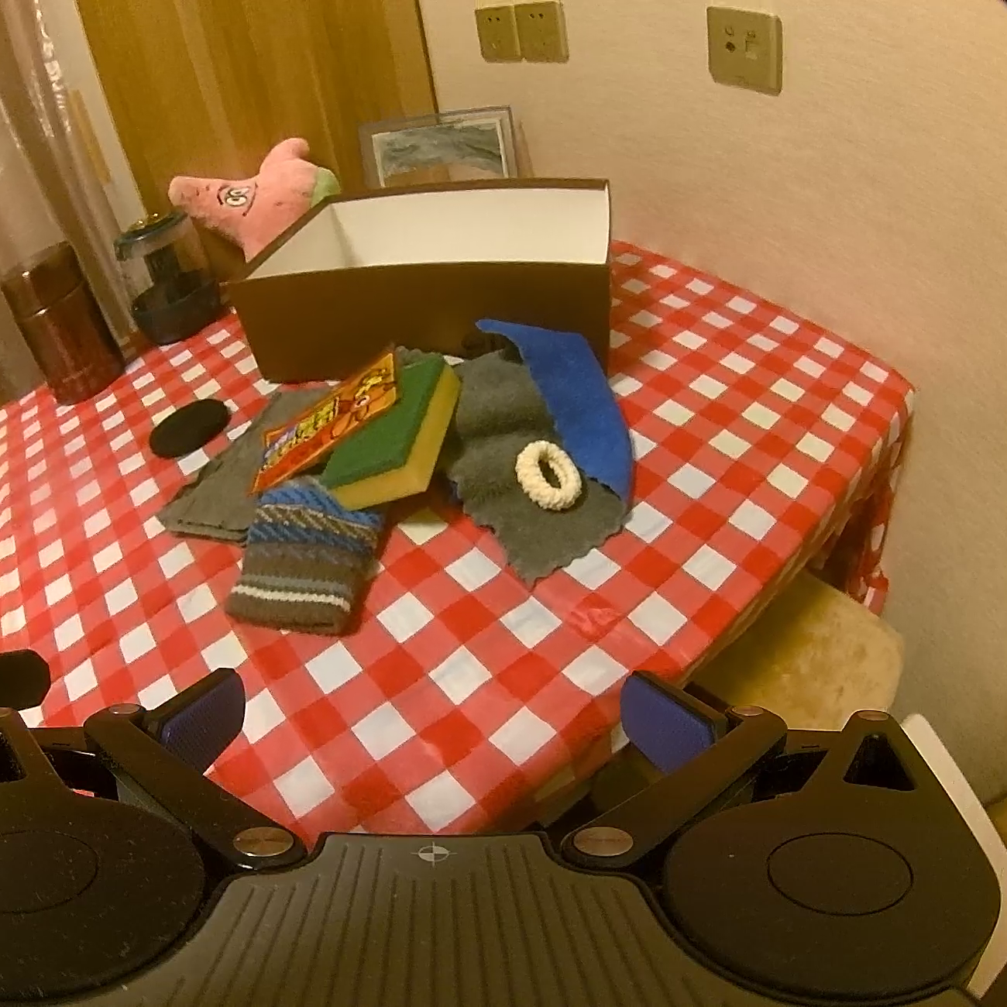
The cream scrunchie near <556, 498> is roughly 0.050 m across.
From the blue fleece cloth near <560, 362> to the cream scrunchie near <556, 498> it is 0.107 m.
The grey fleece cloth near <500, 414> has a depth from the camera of 0.404 m.
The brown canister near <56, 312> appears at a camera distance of 0.543 m.
